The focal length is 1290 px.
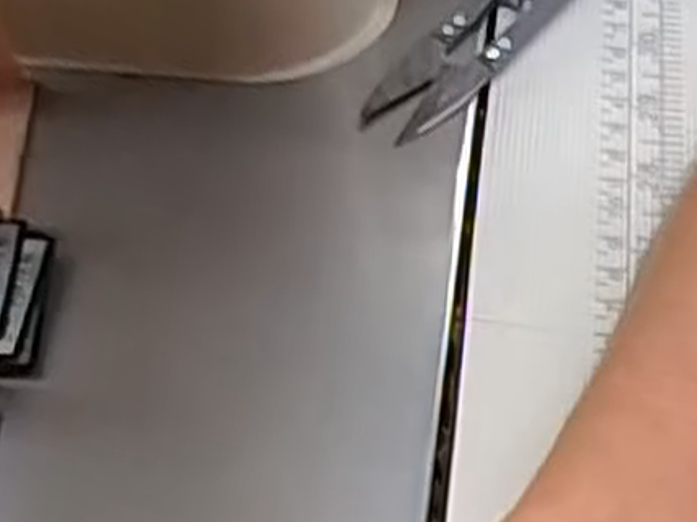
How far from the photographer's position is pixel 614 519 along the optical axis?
0.225 metres

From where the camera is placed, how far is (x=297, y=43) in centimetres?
36.9

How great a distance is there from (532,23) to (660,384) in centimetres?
15.7

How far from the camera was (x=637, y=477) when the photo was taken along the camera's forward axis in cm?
22.9

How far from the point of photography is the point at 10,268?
0.316 meters

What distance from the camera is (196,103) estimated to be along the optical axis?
0.355 m

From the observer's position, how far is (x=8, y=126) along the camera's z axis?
34.7 cm

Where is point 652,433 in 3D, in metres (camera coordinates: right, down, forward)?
(0.056, 0.032, 0.233)

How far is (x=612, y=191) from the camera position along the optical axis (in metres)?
0.329

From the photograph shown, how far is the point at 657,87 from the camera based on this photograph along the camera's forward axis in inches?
13.87

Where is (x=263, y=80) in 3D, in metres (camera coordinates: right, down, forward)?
(-0.022, -0.048, 0.360)

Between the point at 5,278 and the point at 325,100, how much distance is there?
0.097 metres

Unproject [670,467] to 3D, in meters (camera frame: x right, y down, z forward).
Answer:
(0.059, 0.038, 0.229)

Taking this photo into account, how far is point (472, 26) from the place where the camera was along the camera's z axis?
36.5 cm
